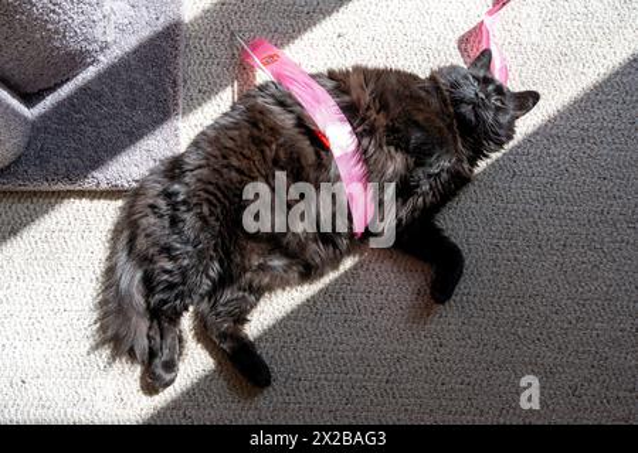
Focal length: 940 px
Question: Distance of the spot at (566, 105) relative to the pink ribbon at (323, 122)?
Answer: Approx. 355 millimeters

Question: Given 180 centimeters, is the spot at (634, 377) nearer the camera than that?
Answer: Yes

